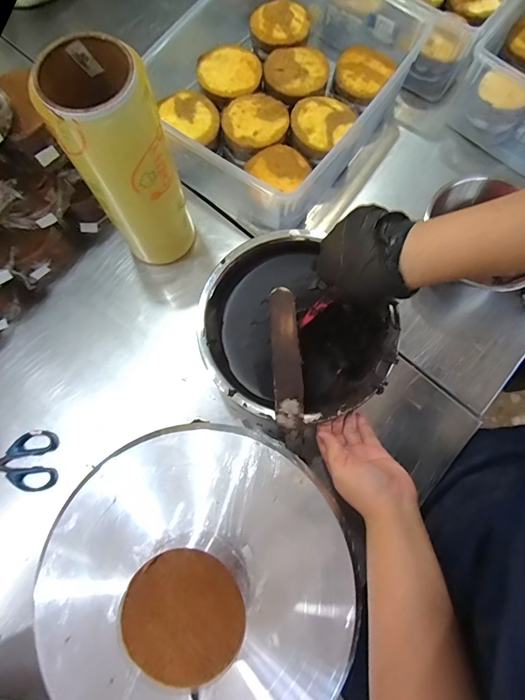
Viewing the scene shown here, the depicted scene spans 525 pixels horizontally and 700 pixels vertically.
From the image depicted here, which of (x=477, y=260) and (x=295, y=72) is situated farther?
(x=295, y=72)

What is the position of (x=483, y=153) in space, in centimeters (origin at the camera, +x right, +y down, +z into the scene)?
(35.0, -31.1, 61.6)

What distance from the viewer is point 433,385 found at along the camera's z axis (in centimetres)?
52.8

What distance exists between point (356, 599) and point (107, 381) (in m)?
0.395

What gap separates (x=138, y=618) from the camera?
0.987ft

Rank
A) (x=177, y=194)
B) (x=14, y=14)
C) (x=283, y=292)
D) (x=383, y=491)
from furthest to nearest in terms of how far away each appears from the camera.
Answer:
(x=14, y=14), (x=177, y=194), (x=283, y=292), (x=383, y=491)

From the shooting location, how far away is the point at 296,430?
1.413 ft

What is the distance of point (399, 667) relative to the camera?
0.913ft

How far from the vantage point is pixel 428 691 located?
26.2cm

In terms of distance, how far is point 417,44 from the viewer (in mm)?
555

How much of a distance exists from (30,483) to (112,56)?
1.592 ft

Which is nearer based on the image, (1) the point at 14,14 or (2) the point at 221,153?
(2) the point at 221,153

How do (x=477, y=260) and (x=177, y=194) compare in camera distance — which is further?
(x=177, y=194)

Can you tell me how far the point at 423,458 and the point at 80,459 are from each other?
449mm

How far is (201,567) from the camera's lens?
0.304 meters

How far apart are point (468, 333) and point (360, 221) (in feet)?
1.134

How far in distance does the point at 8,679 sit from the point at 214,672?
1.068 ft

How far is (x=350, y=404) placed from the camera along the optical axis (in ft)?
1.430

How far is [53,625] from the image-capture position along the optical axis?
345 mm

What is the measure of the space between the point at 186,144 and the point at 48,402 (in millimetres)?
378

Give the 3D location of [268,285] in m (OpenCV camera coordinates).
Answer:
(0.008, -0.082, 0.496)

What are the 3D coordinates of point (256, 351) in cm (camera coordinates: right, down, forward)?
(-0.7, 0.2, 48.6)

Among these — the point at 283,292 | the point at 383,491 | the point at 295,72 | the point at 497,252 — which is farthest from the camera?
the point at 295,72
